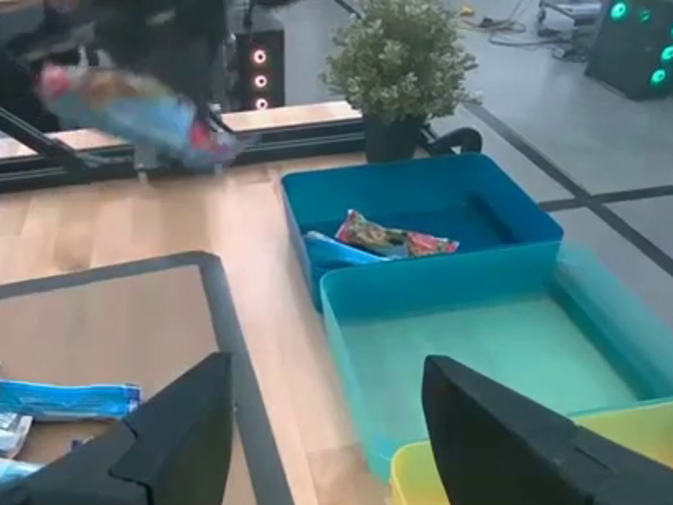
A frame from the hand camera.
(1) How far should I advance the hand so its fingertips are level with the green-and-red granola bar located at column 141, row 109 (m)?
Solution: approximately 0.240 m
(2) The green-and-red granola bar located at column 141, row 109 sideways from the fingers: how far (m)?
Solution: left: 0.091 m
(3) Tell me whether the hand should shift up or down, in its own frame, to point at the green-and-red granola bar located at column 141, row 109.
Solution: up
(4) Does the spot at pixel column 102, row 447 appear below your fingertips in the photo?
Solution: yes
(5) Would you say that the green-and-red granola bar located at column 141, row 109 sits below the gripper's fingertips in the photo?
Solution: no
